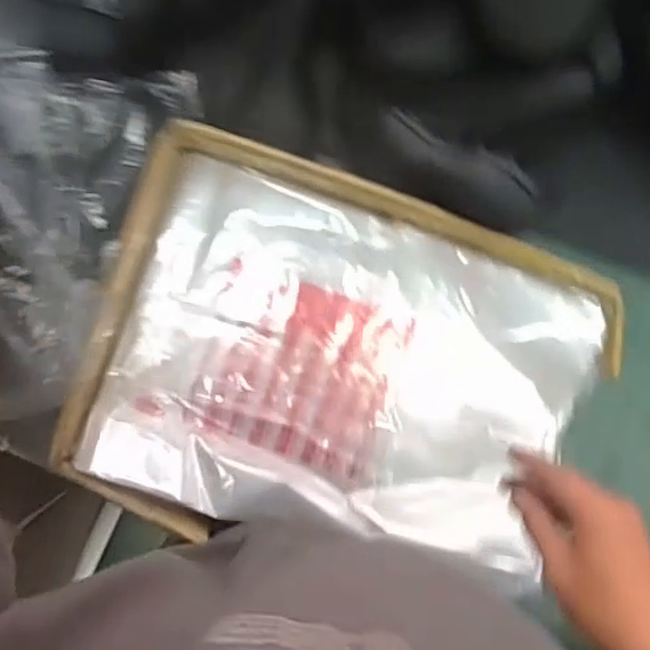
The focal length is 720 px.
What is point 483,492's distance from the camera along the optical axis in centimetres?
67.3

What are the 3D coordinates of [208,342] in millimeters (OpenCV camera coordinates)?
(-105, 15, 650)

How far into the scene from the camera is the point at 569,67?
2.210 ft

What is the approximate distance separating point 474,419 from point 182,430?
10.67 inches

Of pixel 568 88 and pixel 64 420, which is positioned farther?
pixel 568 88

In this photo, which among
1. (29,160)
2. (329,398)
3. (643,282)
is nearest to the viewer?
(29,160)

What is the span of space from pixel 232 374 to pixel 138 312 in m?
0.100

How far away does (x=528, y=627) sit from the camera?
452 mm

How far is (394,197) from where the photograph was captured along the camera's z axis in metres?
0.612

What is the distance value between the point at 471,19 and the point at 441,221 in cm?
19.5

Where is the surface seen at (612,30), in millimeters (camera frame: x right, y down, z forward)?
(270, -277, 659)

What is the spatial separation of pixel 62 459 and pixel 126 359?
0.331ft

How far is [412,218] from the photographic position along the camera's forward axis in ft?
2.037

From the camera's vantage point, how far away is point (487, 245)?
607mm

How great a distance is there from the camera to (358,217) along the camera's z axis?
63.8 centimetres

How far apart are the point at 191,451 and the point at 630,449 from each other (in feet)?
1.690

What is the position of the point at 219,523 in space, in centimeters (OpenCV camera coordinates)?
(-8.9, 16.8, 62.3)

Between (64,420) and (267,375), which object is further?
(267,375)

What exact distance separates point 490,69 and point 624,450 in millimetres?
466

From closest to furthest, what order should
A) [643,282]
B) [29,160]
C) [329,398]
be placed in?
[29,160] → [329,398] → [643,282]

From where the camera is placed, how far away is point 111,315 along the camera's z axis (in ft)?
2.060

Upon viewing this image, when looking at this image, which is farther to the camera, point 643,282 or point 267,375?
point 643,282

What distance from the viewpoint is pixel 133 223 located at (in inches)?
23.77
